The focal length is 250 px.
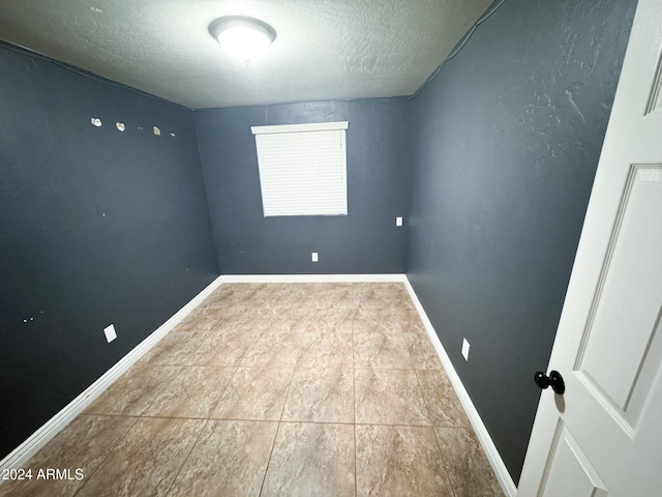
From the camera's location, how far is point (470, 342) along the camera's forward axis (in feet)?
5.16

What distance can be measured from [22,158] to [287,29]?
170 centimetres

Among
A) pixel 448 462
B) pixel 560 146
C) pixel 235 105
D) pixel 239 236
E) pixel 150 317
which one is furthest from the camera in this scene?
pixel 239 236

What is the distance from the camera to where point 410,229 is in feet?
10.3

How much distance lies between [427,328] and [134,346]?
2.67m

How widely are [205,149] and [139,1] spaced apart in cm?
217

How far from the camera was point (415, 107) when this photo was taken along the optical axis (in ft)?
8.89

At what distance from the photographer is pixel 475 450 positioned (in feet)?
4.56

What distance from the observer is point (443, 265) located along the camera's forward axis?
2014 mm

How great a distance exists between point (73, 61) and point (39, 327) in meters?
1.73

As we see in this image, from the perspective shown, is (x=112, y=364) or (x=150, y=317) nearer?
(x=112, y=364)

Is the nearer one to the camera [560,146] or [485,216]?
[560,146]

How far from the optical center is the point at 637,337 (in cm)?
51

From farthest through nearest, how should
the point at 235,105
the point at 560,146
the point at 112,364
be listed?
the point at 235,105 > the point at 112,364 > the point at 560,146

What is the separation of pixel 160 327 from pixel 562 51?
3.31 metres

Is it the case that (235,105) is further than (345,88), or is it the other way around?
(235,105)

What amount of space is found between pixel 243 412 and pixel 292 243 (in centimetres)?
214

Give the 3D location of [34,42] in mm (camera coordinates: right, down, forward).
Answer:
(-1677, -1162, 1415)

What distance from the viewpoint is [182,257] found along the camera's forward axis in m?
2.84

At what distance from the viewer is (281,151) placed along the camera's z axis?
310 cm

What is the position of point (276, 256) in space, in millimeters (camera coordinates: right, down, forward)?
(-766, 109, 3527)

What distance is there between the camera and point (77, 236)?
68.5 inches

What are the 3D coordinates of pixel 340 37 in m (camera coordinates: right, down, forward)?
(0.06, -1.24, 1.47)
